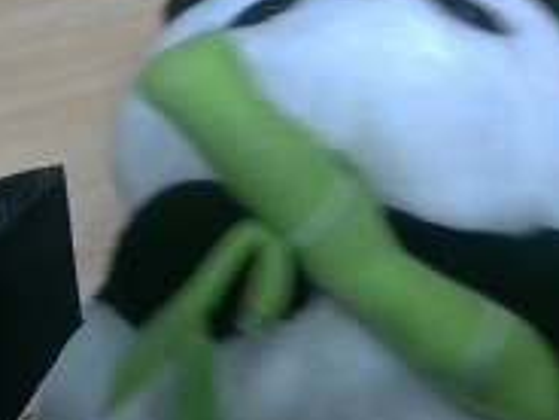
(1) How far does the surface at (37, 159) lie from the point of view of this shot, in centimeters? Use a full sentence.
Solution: The estimated depth of the surface at (37, 159) from the camera is 27.2 centimeters.
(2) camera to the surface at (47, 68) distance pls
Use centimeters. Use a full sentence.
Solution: From the viewpoint of this photo, the surface at (47, 68) is 29.2 centimeters away.
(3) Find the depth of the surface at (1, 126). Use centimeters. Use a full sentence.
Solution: The surface at (1, 126) lies at roughly 28.1 centimeters from the camera.
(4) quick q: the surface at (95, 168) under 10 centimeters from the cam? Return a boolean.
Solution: false
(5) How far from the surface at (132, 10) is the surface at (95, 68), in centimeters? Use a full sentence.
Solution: The distance from the surface at (95, 68) to the surface at (132, 10) is 3.4 centimeters.
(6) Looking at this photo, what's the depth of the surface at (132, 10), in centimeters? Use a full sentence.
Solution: The surface at (132, 10) appears at a camera distance of 30.2 centimeters.
